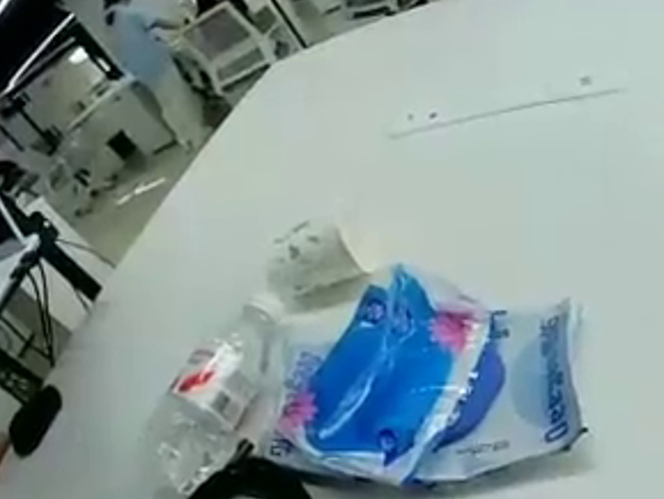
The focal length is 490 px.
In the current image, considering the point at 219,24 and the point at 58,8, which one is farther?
the point at 58,8

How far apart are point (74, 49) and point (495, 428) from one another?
5769 mm

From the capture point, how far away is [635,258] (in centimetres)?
30.0

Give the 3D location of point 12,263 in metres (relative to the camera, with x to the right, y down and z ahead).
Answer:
(-0.429, 0.004, 0.557)

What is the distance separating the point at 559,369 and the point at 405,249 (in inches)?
7.82

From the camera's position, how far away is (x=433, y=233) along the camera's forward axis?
1.393ft

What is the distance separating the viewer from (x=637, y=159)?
1.202 feet

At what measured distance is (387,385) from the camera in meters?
0.280

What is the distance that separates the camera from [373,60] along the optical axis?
2.817ft

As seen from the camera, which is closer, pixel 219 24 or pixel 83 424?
pixel 83 424

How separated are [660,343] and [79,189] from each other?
4.936m

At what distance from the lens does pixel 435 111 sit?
591mm

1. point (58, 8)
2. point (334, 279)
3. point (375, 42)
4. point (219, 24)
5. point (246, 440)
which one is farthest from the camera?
point (58, 8)

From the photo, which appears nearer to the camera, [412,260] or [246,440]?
[246,440]

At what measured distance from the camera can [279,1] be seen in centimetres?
349.1

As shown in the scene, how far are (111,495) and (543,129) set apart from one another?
55.0cm

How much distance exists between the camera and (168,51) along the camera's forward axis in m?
3.385

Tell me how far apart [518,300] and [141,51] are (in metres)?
3.652

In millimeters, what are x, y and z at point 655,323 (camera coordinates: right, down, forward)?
(209, 36, 258)

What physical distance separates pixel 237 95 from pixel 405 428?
125.24 inches

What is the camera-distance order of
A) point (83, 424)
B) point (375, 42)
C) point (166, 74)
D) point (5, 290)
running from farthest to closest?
point (166, 74), point (375, 42), point (5, 290), point (83, 424)

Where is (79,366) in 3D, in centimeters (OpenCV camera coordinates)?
(-33.4, 14.9, 56.7)

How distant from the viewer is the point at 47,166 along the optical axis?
4.423 m
